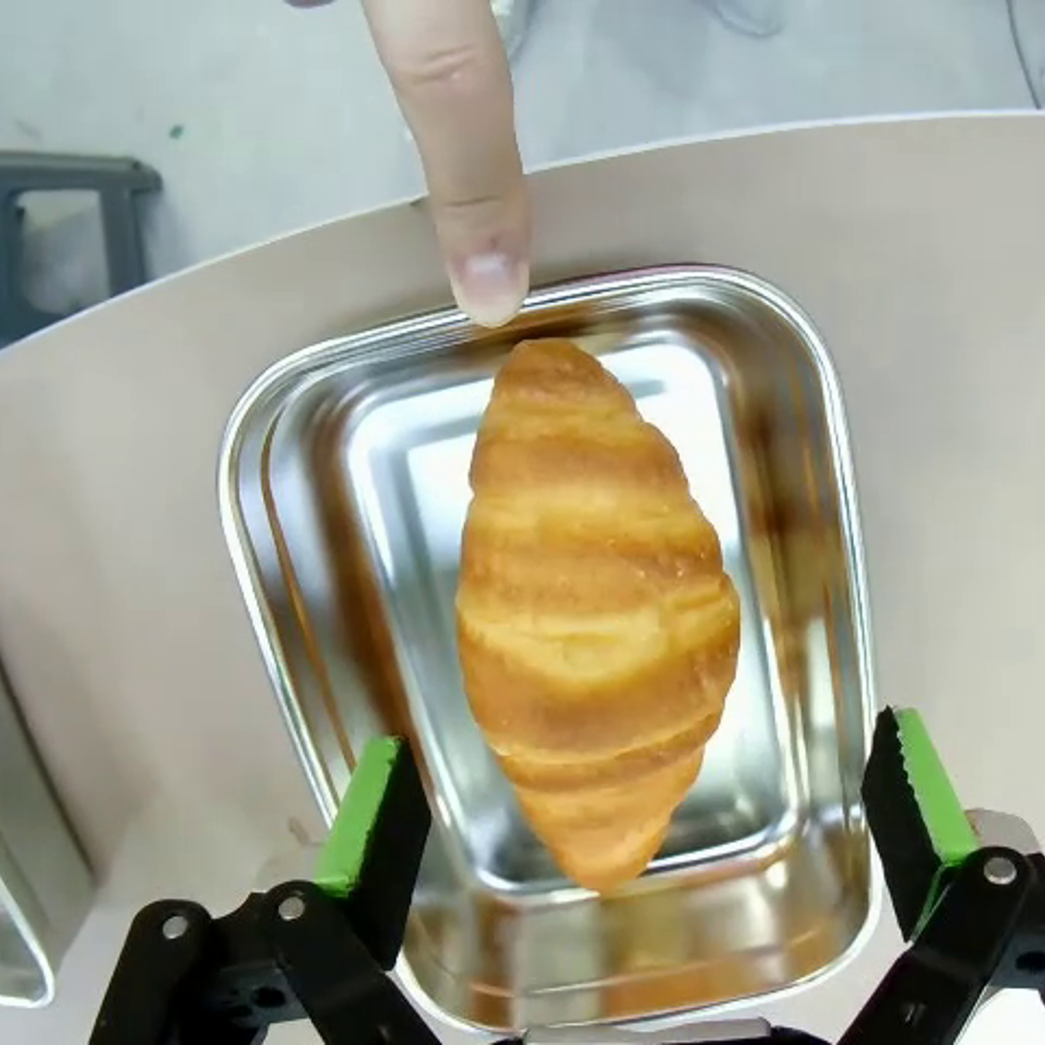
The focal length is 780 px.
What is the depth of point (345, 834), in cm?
11.2
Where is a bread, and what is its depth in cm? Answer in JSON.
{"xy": [595, 612], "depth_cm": 14.2}
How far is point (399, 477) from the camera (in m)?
0.19
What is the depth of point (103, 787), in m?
0.22
